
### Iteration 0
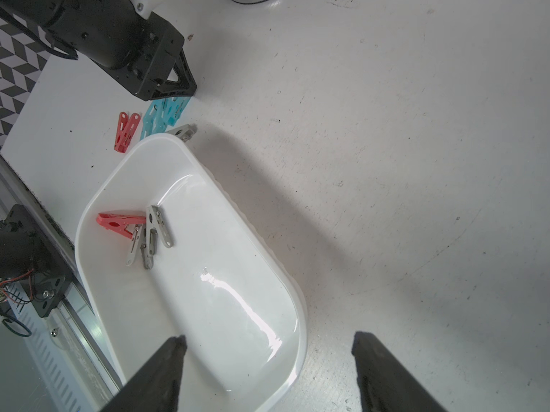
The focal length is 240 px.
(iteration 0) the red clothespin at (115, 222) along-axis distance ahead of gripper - 17.6 cm

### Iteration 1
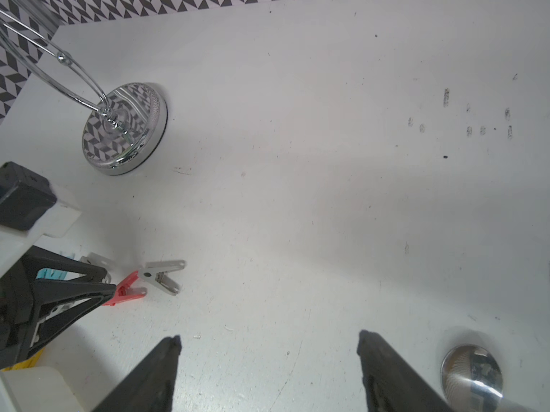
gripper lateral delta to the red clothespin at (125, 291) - left 14.9 cm
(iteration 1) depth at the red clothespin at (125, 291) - 28.4 cm
